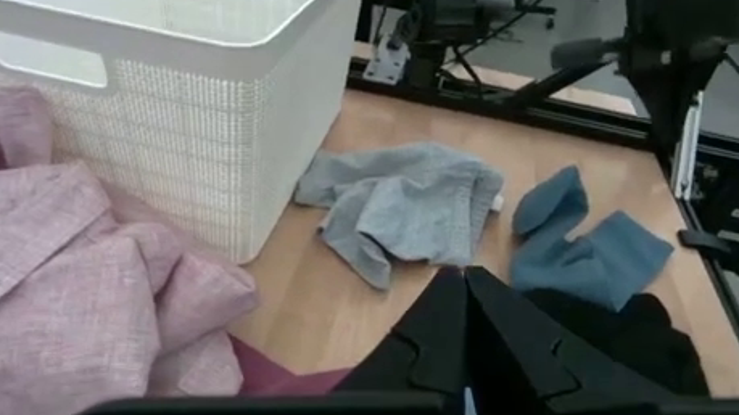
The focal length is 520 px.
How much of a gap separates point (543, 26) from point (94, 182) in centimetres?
386.5

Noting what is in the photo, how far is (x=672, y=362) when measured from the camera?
0.409 metres

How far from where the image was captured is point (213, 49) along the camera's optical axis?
1.062ft

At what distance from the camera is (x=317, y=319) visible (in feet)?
1.439

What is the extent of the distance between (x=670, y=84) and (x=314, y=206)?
0.353m

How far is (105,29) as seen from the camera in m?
0.330

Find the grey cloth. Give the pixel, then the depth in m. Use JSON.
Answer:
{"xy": [406, 213], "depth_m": 0.506}

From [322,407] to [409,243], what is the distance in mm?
455

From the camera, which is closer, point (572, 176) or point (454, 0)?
point (572, 176)

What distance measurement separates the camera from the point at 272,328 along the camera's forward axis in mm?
427

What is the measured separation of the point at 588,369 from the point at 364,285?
41.6 centimetres

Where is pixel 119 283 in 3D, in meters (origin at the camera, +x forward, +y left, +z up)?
(0.310, 0.142, -0.043)

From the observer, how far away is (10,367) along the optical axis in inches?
11.53

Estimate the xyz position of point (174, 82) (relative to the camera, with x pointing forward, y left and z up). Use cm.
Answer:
(34.6, 12.6, 8.1)

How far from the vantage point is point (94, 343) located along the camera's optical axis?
0.951 feet

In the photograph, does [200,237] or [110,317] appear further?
[200,237]

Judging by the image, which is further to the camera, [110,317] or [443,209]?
[443,209]

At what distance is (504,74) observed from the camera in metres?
0.868
